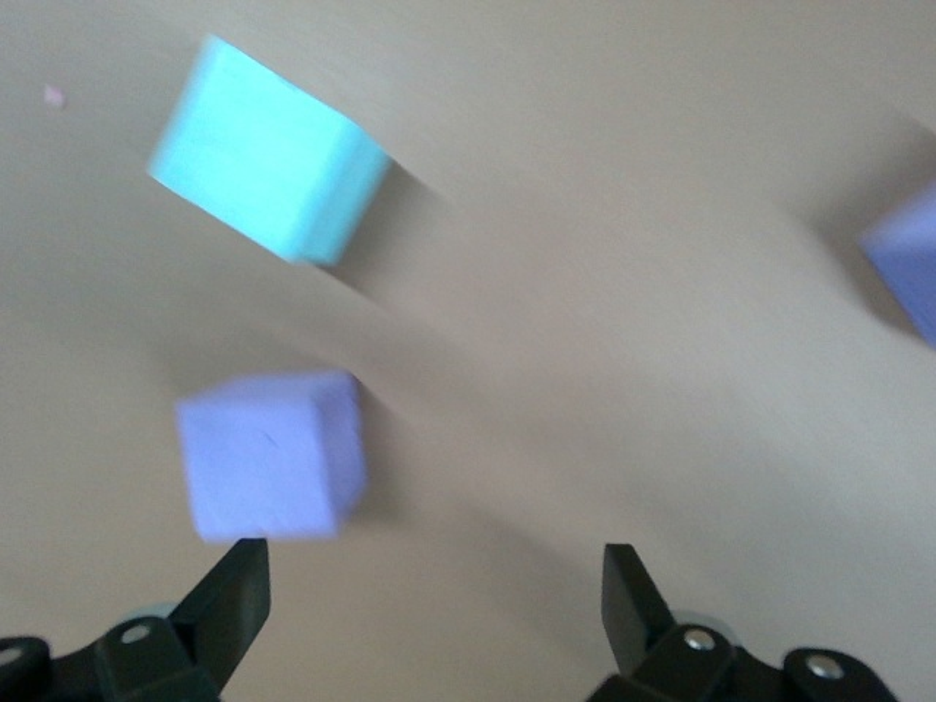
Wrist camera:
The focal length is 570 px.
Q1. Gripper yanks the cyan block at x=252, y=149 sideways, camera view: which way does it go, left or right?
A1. right

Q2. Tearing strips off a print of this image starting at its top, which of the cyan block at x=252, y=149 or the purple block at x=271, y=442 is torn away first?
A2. the cyan block

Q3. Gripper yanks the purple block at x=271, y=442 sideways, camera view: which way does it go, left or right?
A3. right

